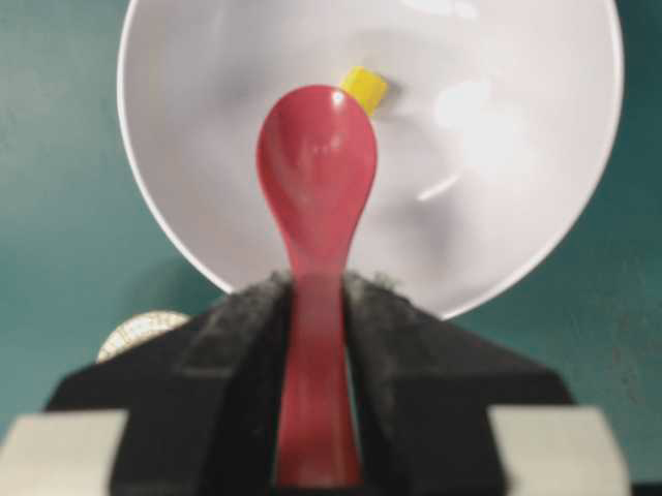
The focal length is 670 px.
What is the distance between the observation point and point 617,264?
0.25m

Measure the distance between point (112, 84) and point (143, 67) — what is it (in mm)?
74

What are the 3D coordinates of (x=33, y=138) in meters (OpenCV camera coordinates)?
(-0.124, -0.050, 0.284)

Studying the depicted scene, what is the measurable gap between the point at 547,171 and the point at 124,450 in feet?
0.56

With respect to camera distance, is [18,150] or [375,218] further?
[18,150]

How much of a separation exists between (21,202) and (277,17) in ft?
0.46

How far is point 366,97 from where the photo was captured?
9.05 inches

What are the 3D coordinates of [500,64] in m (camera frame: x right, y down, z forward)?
(0.059, -0.066, 0.231)

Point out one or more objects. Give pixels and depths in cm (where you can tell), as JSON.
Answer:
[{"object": "block", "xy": [364, 87], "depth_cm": 22.8}, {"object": "spoon", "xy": [316, 166]}, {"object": "bowl", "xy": [497, 155], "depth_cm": 23.1}]

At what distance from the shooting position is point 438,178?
240 mm

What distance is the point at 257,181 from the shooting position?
0.24 m

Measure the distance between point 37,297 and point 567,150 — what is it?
0.23 metres

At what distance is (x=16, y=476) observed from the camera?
7.0cm

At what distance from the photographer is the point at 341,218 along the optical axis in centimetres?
17.4

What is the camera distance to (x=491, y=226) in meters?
0.21

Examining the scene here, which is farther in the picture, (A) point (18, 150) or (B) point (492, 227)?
(A) point (18, 150)

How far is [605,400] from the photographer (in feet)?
0.85

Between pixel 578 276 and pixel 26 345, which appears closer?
pixel 578 276
